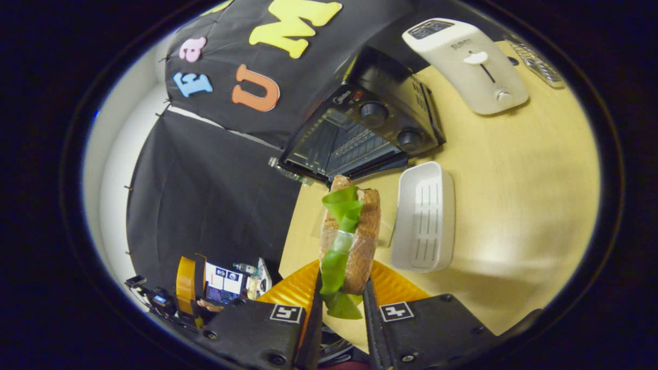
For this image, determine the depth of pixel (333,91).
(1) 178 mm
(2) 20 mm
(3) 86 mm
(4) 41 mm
(1)
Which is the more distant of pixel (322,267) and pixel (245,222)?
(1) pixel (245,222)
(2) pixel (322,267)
(1)
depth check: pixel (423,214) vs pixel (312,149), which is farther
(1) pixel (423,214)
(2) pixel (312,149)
(2)
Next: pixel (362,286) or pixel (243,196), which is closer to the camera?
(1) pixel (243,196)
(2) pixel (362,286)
(2)
